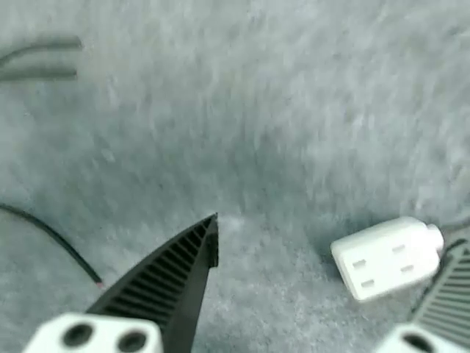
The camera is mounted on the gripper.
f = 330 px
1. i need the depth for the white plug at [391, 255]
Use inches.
6.7 inches
